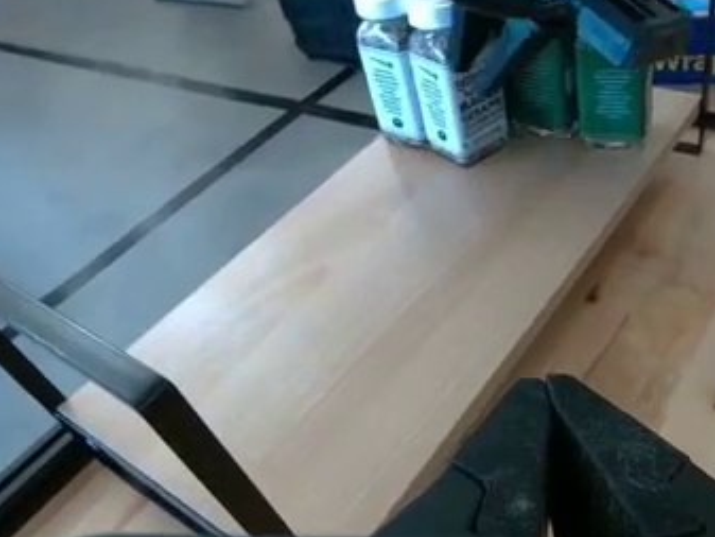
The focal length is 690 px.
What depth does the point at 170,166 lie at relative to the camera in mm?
2470

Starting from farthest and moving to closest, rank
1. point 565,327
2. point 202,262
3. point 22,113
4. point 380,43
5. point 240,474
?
point 22,113 > point 202,262 > point 380,43 > point 565,327 > point 240,474

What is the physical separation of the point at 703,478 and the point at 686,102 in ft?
1.471

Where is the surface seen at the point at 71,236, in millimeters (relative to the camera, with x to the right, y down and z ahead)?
(-864, -95, 2286)

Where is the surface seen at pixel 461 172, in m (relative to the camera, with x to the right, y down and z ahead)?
(0.069, -0.063, 0.451)

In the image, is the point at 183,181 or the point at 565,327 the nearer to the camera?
the point at 565,327

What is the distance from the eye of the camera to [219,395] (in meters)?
0.362

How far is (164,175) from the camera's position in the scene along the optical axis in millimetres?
2440

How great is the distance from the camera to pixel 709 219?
420mm

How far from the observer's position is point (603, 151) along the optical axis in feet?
1.406

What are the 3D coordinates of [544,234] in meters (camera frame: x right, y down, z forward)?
(0.108, -0.020, 0.386)

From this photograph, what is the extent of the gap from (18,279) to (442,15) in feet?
6.764

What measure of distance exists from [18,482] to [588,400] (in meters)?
0.382

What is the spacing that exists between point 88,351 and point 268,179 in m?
2.072

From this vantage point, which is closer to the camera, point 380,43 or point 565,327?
point 565,327

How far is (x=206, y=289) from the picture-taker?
431mm

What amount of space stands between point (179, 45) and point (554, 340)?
326.2 cm

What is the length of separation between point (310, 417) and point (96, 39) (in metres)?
3.734

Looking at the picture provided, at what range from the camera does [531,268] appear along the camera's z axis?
14.49 inches

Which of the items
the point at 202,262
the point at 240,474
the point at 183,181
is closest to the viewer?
the point at 240,474

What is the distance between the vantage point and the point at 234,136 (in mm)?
2520

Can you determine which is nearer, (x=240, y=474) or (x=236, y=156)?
(x=240, y=474)

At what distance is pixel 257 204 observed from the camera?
2.148 m
